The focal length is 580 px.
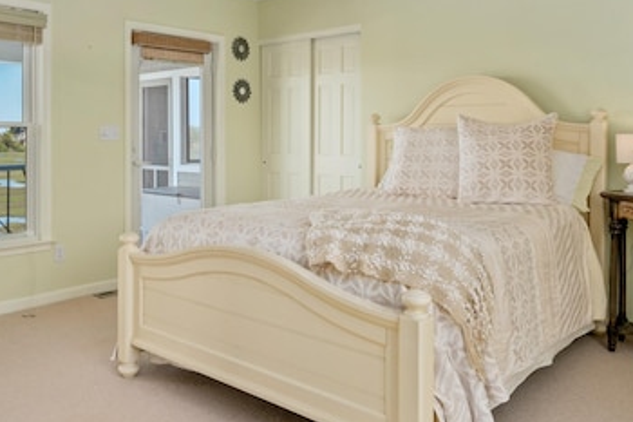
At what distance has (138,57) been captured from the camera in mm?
4604

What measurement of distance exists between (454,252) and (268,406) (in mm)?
1153

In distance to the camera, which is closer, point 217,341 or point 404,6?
point 217,341

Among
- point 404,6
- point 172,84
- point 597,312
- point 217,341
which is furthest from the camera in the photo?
point 172,84

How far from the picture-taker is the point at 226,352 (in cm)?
259

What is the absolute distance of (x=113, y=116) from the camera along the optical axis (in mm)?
4463

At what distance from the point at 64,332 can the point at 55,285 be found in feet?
2.49

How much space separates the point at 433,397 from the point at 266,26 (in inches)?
169

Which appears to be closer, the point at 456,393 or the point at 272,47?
the point at 456,393

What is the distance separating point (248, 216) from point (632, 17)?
2.62 meters

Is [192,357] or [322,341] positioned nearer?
[322,341]

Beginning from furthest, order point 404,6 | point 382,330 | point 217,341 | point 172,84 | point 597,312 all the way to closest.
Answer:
point 172,84, point 404,6, point 597,312, point 217,341, point 382,330

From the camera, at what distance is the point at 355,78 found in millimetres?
4942

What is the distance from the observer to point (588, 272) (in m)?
3.32

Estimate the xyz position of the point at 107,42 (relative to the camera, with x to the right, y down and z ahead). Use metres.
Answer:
(-1.63, -1.31, 4.34)

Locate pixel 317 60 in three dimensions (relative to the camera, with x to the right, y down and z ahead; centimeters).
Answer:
(1, -137, 518)

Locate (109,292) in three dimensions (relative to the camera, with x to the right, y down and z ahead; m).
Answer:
(-1.60, 0.62, 4.50)

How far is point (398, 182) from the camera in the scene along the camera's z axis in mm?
3922

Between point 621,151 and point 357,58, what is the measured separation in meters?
2.28

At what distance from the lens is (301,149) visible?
5326mm

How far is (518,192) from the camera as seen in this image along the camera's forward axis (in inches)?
133

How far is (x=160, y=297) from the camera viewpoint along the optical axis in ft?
9.34

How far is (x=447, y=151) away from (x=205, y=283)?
1.95m
